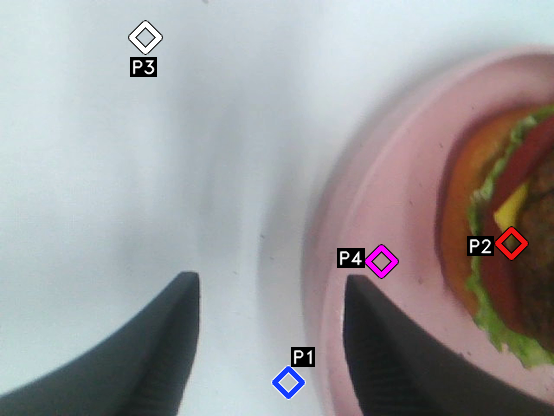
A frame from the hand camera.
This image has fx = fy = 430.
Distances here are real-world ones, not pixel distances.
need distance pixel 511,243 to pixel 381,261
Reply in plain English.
Best guess: 1.9 inches.
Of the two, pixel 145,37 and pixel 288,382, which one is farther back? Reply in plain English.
Pixel 288,382.
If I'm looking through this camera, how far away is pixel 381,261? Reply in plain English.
Maybe 7.2 inches.
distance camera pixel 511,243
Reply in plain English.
Close to 6.4 inches.
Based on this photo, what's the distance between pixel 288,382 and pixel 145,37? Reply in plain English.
Close to 5.5 inches.
